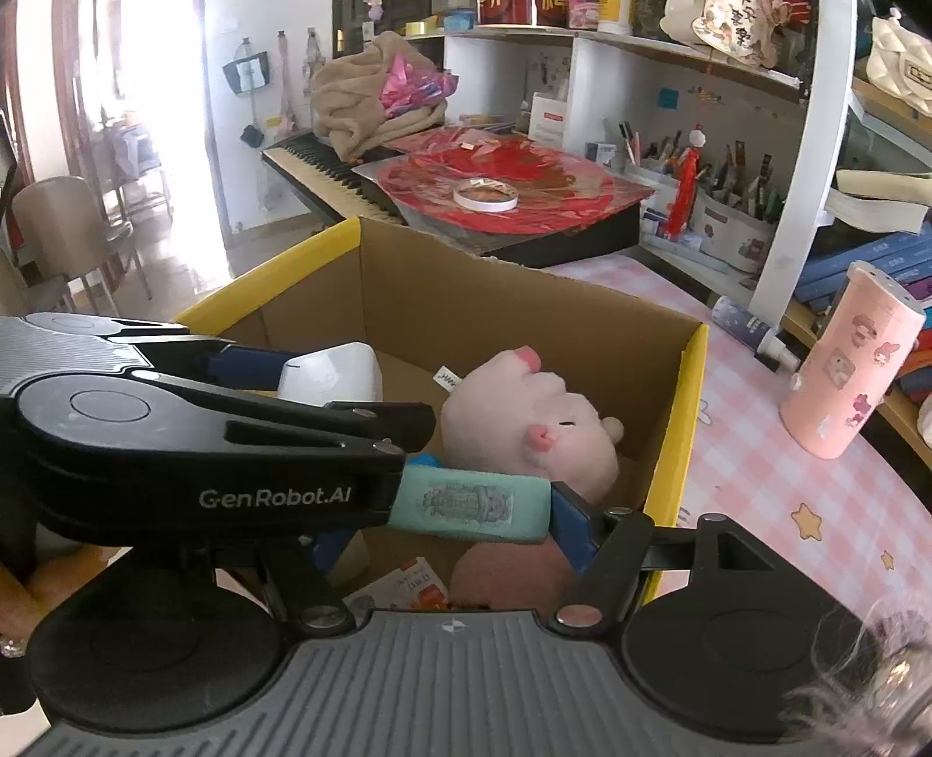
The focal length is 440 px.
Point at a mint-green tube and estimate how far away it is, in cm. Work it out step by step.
Position in the image: (473, 505)
Opposite edges: (466, 540), (473, 472)
Apparent size = sqrt((473 - 466)**2 + (540 - 472)**2) = 68 px
True size ~ 2.1 cm
Depth = focal length * true size / apparent size = 440 * 2.1 / 68 = 13.6 cm
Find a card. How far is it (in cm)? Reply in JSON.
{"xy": [408, 587], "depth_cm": 20.4}
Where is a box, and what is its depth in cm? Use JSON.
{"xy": [523, 304], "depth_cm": 25.5}
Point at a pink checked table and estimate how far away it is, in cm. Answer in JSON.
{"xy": [786, 495], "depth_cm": 25.8}
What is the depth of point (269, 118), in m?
1.870
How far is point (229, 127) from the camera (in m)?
1.804
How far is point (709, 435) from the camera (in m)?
0.304
